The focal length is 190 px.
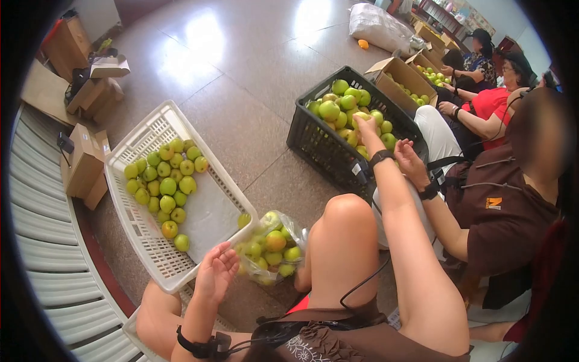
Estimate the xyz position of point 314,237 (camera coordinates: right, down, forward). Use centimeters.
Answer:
(4.5, 12.5, 34.9)

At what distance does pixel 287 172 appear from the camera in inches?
30.73

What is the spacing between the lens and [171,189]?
60.2cm

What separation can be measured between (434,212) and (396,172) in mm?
167

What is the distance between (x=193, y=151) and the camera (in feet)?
2.235

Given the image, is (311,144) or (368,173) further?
(311,144)

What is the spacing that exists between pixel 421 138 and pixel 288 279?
0.791 m

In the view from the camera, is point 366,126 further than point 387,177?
Yes

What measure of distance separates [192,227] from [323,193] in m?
0.565

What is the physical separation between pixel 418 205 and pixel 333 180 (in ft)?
1.390

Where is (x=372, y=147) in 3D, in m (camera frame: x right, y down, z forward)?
(0.197, -0.066, 0.418)

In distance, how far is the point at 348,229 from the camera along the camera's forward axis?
1.048 feet

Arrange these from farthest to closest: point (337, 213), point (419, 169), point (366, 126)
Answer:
1. point (366, 126)
2. point (419, 169)
3. point (337, 213)

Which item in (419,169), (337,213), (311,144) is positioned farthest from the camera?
(311,144)

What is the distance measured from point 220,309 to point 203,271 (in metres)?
0.525

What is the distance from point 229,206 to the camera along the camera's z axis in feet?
2.287

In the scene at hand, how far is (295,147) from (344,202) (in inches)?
19.61

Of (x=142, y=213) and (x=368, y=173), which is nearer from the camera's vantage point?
(x=368, y=173)

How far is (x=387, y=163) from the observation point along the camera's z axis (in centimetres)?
35.5

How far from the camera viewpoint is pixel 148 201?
21.40 inches

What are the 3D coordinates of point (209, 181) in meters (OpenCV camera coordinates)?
(-0.336, 0.029, 0.707)

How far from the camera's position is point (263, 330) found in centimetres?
30.1

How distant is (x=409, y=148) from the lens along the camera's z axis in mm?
371
